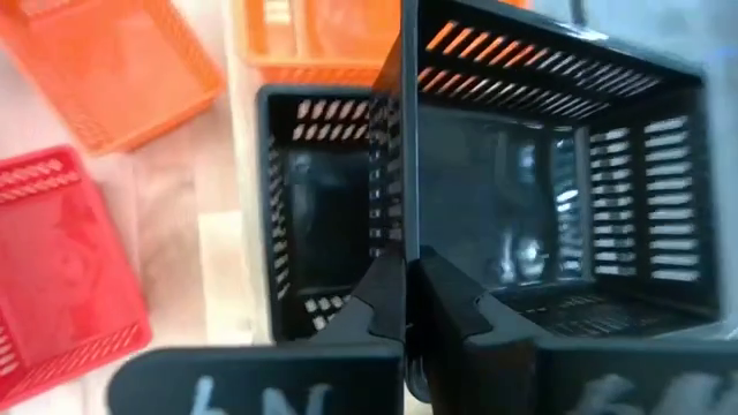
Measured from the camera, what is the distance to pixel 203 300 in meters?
0.327

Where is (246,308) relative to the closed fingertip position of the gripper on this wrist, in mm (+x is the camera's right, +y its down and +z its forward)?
(-118, 72, 228)

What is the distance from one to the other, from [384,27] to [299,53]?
0.100 m

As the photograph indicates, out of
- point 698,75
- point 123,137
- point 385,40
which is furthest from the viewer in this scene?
point 385,40

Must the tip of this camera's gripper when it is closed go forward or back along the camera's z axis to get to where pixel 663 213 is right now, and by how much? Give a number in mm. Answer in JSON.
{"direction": "forward", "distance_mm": 103}

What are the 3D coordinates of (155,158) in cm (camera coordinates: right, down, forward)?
(-18.3, -4.4, 32.4)

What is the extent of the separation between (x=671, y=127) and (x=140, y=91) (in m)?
0.384

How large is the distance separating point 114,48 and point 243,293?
23.8cm

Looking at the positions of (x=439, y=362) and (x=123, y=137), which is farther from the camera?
(x=123, y=137)

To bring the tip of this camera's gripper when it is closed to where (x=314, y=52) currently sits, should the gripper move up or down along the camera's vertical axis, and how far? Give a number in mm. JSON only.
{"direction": "up", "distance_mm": 175}

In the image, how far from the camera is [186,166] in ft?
1.095

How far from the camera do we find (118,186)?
31.2 centimetres

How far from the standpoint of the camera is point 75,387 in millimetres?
292

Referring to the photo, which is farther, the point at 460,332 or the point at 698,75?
the point at 698,75

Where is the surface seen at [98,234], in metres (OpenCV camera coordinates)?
(-0.220, 0.021, 0.306)

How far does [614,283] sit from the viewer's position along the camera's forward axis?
0.762 ft

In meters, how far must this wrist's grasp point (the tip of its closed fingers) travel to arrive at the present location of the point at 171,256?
0.279

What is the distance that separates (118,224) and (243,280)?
11.3 cm

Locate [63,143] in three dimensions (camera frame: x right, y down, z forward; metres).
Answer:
(-0.249, -0.054, 0.305)

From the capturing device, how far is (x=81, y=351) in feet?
0.940

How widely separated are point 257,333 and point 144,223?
13.7 centimetres

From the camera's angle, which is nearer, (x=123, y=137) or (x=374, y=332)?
(x=374, y=332)

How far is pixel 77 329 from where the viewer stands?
0.295 m

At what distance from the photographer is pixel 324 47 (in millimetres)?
377

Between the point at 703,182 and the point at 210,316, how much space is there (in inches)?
14.14

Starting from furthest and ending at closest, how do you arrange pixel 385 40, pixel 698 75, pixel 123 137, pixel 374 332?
pixel 385 40, pixel 123 137, pixel 698 75, pixel 374 332

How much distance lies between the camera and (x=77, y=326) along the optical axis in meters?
0.295
